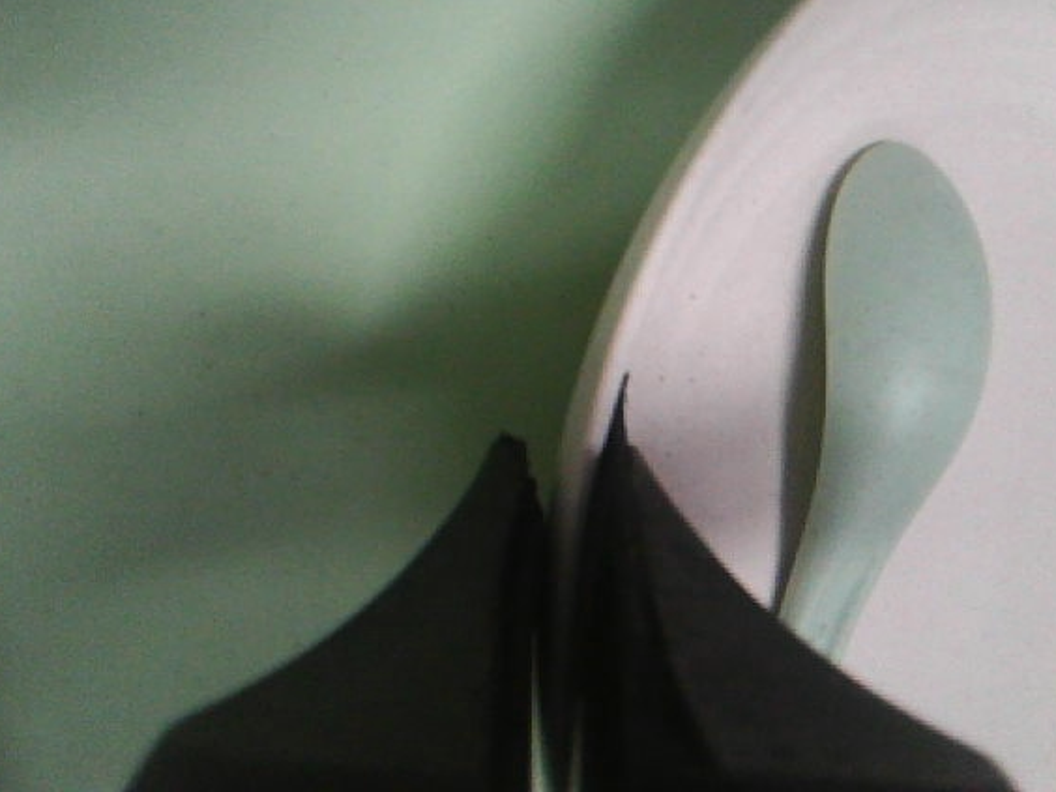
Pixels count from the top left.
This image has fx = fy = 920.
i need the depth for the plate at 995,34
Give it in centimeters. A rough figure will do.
18 centimeters
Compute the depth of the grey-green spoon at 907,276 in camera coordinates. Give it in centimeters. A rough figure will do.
17 centimeters
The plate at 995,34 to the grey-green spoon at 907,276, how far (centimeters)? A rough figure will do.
5 centimeters
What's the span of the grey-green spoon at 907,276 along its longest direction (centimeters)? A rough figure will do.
8 centimeters
